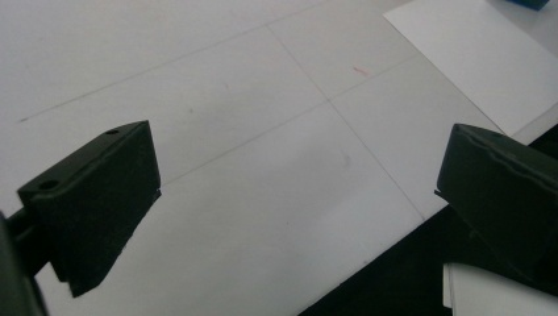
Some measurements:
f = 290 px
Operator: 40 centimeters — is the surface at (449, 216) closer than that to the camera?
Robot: yes
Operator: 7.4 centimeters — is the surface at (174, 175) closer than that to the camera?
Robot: no
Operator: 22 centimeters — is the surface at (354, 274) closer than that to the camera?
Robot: yes
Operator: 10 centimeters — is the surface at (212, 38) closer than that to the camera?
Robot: no
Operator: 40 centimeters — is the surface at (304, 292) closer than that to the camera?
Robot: yes
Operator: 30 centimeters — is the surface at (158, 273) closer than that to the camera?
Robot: yes
